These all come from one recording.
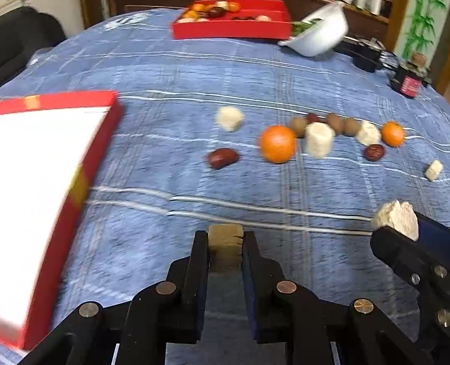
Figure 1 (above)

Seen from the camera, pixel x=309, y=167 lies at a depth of 22.7 cm.
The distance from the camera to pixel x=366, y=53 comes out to 38.5 cm.
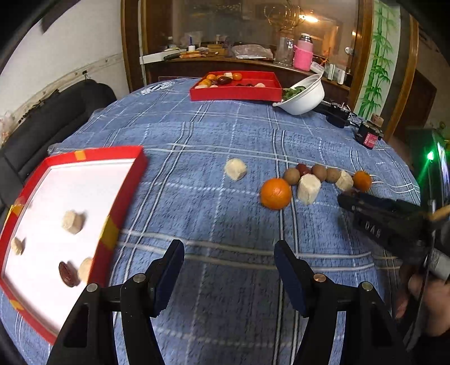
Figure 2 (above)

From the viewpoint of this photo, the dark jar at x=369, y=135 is 28.7 cm away.
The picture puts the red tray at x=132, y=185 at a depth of 18.5 cm.
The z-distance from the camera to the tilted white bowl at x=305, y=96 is 28.3 cm.
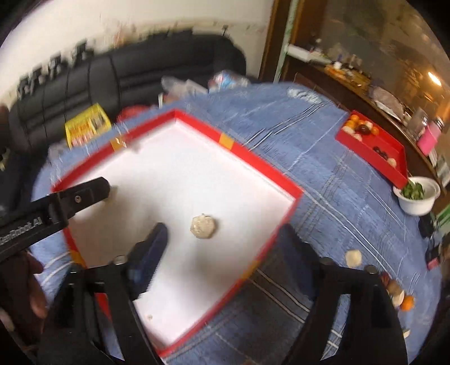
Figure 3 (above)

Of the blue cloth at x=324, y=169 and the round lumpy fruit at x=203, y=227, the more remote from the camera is the blue cloth.
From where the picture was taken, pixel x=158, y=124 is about 28.5 cm away.
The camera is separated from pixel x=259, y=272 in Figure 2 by 14.1 cm.
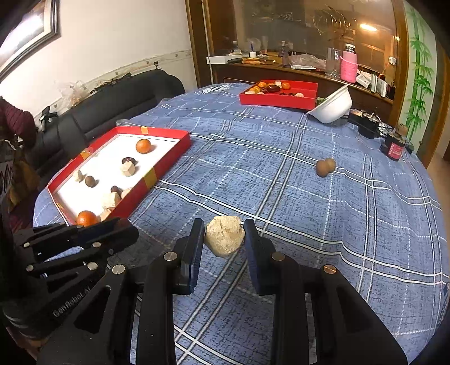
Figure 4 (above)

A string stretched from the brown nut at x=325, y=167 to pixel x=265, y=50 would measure 108.3 cm.
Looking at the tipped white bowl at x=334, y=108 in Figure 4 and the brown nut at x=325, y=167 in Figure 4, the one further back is the tipped white bowl.
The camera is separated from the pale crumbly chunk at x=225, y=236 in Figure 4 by 10.4 cm.
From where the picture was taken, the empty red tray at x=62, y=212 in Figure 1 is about 15.3 cm away.
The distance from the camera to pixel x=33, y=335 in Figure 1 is 10.0 cm.
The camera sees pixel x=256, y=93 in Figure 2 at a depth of 36.3 cm.
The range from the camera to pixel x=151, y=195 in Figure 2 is 19.2 cm.
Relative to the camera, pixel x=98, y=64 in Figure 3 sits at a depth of 63.2 cm.
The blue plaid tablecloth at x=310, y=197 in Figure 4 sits 21.9 cm from the camera.
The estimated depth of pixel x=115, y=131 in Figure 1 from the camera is 24.6 cm.
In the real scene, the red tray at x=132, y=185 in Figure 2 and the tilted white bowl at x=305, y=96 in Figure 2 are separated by 35.3 cm, point to point.
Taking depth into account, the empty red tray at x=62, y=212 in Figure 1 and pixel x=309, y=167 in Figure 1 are 21.3 cm apart.
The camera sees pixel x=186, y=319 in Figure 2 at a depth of 11.2 cm.
